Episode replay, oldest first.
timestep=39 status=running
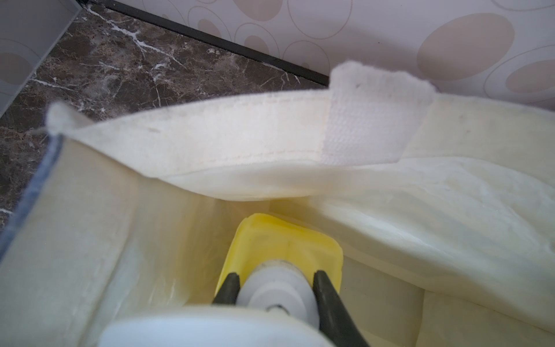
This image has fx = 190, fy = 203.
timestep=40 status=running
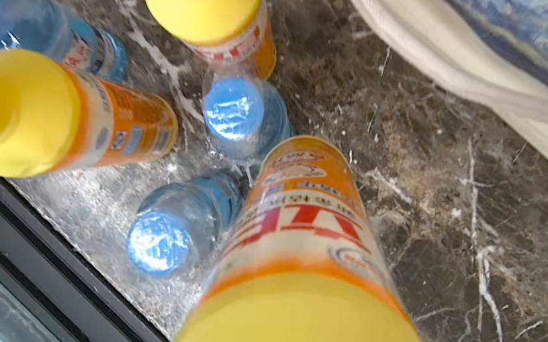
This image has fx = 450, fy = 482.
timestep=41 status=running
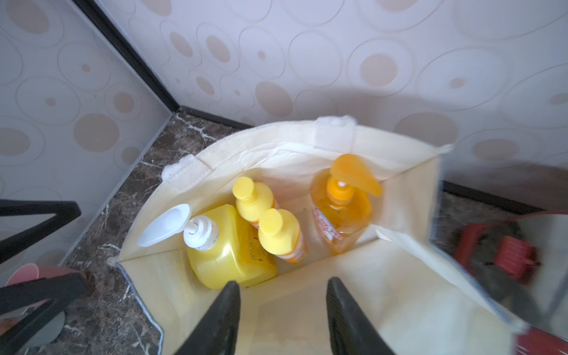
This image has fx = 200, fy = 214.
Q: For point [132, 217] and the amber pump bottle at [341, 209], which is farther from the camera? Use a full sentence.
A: Given point [132, 217] and the amber pump bottle at [341, 209], the farther one from the lens is point [132, 217].
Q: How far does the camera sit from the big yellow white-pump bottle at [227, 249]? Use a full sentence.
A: Measured from the camera, the big yellow white-pump bottle at [227, 249] is 235 mm away.
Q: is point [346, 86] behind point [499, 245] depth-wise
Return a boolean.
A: True
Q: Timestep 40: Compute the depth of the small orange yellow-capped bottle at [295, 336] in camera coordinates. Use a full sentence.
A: The small orange yellow-capped bottle at [295, 336] appears at a camera distance of 75 mm.
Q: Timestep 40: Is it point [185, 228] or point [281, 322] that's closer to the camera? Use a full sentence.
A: Between point [185, 228] and point [281, 322], the one that comes first in depth is point [281, 322].
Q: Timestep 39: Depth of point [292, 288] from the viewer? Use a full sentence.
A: The camera sees point [292, 288] at a depth of 79 mm.
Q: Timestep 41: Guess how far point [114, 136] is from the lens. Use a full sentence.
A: Point [114, 136] lies at roughly 606 mm from the camera.
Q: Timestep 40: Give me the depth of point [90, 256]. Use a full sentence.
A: The camera sees point [90, 256] at a depth of 408 mm.
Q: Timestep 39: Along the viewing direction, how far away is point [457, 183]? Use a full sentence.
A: The distance between the lens and point [457, 183] is 111 mm.
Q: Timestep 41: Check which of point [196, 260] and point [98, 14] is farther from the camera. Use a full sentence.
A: Between point [196, 260] and point [98, 14], the object deeper in the scene is point [98, 14].
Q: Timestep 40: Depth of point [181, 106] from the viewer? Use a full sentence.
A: Along the camera's viewing axis, point [181, 106] is 399 mm out.
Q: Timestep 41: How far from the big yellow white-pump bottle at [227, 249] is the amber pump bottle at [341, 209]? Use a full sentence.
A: The distance from the amber pump bottle at [341, 209] to the big yellow white-pump bottle at [227, 249] is 149 mm.
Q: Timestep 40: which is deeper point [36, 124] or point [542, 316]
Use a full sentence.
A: Comparing point [542, 316] and point [36, 124], the more distant object is point [542, 316].
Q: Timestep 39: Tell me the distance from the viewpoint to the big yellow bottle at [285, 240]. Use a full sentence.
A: The estimated depth of the big yellow bottle at [285, 240] from the camera is 114 mm.
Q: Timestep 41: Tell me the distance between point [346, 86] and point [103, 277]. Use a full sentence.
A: Point [346, 86] and point [103, 277] are 691 mm apart.
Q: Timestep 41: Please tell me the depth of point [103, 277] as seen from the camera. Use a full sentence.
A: The distance from the camera to point [103, 277] comes out to 485 mm.
